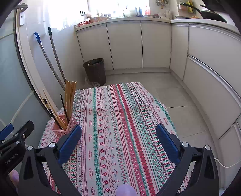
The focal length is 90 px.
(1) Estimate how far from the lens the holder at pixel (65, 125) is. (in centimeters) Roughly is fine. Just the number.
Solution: 29
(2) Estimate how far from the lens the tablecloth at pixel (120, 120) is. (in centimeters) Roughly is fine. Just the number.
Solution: 38
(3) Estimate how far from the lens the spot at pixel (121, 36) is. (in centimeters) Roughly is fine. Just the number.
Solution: 93
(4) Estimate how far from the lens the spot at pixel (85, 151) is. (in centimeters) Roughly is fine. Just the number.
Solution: 28
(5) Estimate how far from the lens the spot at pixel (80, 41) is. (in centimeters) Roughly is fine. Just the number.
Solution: 97
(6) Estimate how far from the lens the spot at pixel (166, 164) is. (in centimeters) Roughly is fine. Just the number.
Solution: 21
